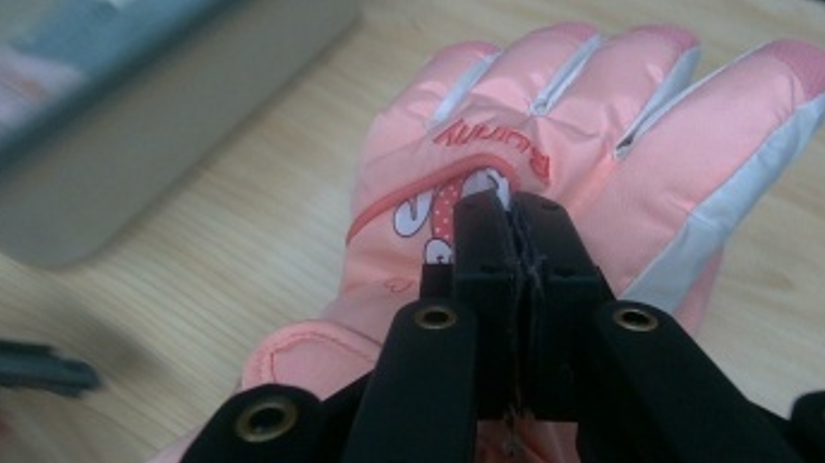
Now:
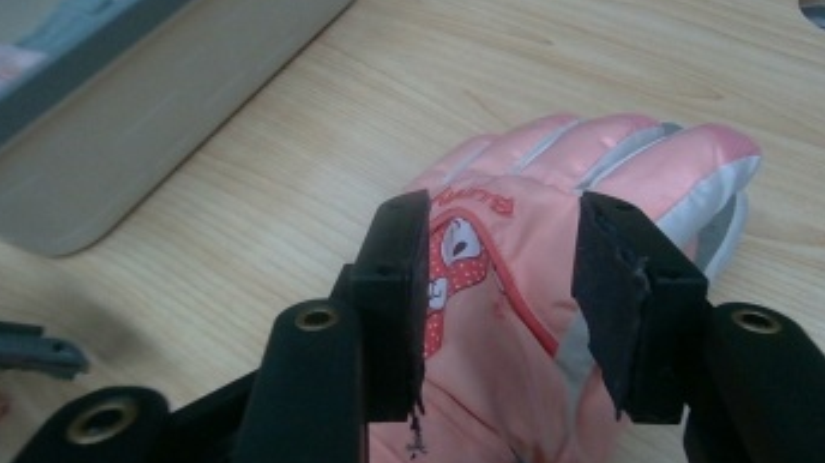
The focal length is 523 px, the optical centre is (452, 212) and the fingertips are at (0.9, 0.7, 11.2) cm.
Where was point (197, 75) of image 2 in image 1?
[210, 94]
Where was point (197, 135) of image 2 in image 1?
[200, 150]
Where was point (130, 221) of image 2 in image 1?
[132, 236]
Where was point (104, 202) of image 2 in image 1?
[109, 218]
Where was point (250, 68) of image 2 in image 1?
[257, 88]
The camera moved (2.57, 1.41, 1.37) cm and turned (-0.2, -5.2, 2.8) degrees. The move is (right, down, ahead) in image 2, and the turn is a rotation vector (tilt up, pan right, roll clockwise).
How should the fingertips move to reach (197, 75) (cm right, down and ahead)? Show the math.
In image 1: (210, 94)
Lens distortion: small
Without the rotation = (210, 94) rotated by (0.2, 5.2, -2.8) degrees = (260, 107)
Shift in x = 260 - 197 = 63 px
Pixels from centre = 260 - 452 = -192 px
Depth = (focal length × move right - pixels from centre × move ahead) / shift = (523 × 2.57 - (-192) × 1.37) / 63 = (1344.11 - (-263.04)) / 63 = 1607.15 / 63 = 25.5 cm
Right of the camera = (x - centre x) × depth / focal length = (197 - 452) × 25.5 / 523 = -12.4 cm
Down from the camera = (y - centre y) × depth / focal length = (75 - 212) × 25.5 / 523 = -6.7 cm
From the fingertips = (right, down, depth) - fingertips = (-12.4, -6.7, 25.5) - (0.9, 0.7, 11.2) = (-13.3, -7.4, 14.3) cm
Would the fingertips close on that exact spot? no
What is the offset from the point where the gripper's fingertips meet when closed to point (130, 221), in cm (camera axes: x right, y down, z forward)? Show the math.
In image 1: (132, 236)
Lens distortion: small
Without the rotation = (132, 236) rotated by (0.2, 5.2, -2.8) degrees = (195, 247)
Shift in x = 195 - 130 = 65 px
Pixels from centre = 195 - 452 = -257 px
Depth = (focal length × move right - pixels from centre × move ahead) / shift = (523 × 2.57 - (-257) × 1.37) / 65 = (1344.11 - (-352.09)) / 65 = 1696.2 / 65 = 26.1 cm
Right of the camera = (x - centre x) × depth / focal length = (130 - 452) × 26.1 / 523 = -16.1 cm
Down from the camera = (y - centre y) × depth / focal length = (221 - 212) × 26.1 / 523 = 0.4 cm
From the fingertips = (right, down, depth) - fingertips = (-16.1, 0.4, 26.1) - (0.9, 0.7, 11.2) = (-17.0, -0.3, 14.9) cm
Would the fingertips close on that exact spot? no
